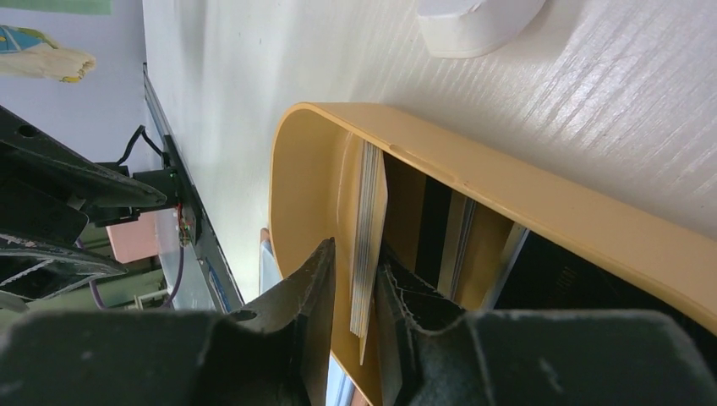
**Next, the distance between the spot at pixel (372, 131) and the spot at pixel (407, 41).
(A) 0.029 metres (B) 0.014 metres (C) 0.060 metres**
(C)

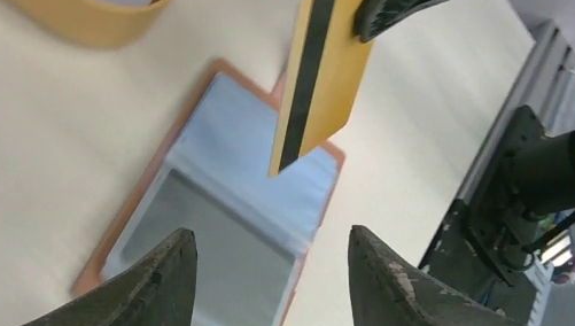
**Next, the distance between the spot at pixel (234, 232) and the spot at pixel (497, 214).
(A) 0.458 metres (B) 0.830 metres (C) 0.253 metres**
(C)

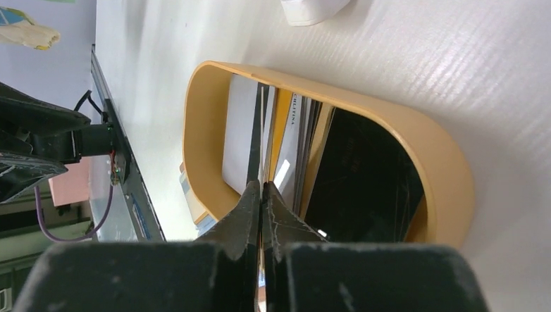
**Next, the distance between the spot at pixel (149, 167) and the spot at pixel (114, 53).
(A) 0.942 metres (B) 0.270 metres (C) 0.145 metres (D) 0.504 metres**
(B)

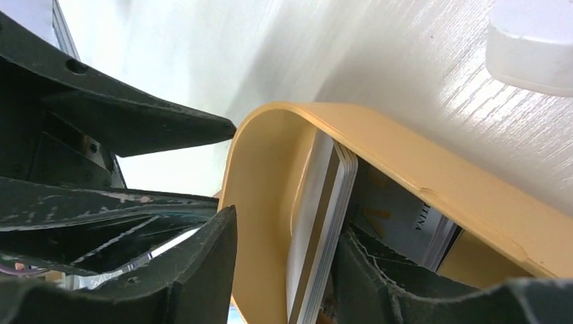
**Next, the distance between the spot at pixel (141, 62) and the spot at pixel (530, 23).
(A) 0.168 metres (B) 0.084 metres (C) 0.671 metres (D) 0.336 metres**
(D)

